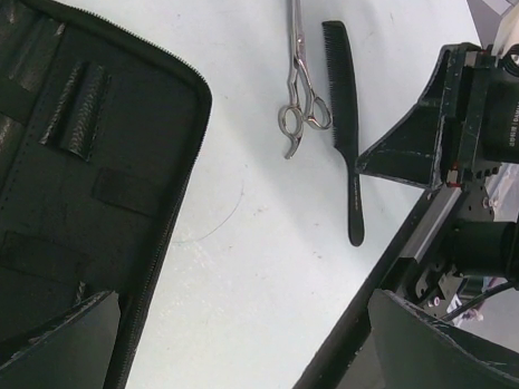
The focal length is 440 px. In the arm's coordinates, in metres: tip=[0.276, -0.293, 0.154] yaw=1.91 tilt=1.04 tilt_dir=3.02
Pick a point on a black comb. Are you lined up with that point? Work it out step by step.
Black comb: at (340, 70)
Where the gripper would land if it went straight down: (115, 273)
Offset right in the picture ~ 0.214 m
Offset up in the picture ~ 0.171 m
Picture right, in the arm's axes = (cos(yaw), sin(yaw)) = (cos(1.91), sin(1.91)) = (-0.333, 0.943)
Picture up, in the arm's axes = (-sin(yaw), cos(yaw)) = (-0.943, -0.333)
Move = offset right * picture right + offset up * picture up = 0.214 * (-0.333, 0.943) + 0.171 * (-0.943, -0.333) = (-0.233, 0.145) m
Target = tip + move = (0.276, -0.293) + (-0.233, 0.145) = (0.043, -0.148) m
Length of the move = sqrt((-0.233)**2 + 0.145**2) = 0.274 m
Lined up (within 0.02 m)? 0.274 >= 0.02, so no
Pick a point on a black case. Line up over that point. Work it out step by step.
Black case: at (46, 130)
Where the gripper would land if it went straight down: (115, 273)
Offset right in the picture ~ -0.034 m
Offset up in the picture ~ 0.079 m
Picture right, in the arm's axes = (cos(yaw), sin(yaw)) = (cos(1.91), sin(1.91)) = (-0.333, 0.943)
Picture up, in the arm's axes = (-sin(yaw), cos(yaw)) = (-0.943, -0.333)
Move = offset right * picture right + offset up * picture up = -0.034 * (-0.333, 0.943) + 0.079 * (-0.943, -0.333) = (-0.063, -0.058) m
Target = tip + move = (0.276, -0.293) + (-0.063, -0.058) = (0.213, -0.351) m
Length of the move = sqrt((-0.063)**2 + (-0.058)**2) = 0.086 m
Lined up before the move (within 0.02 m)? 0.086 >= 0.02, so no
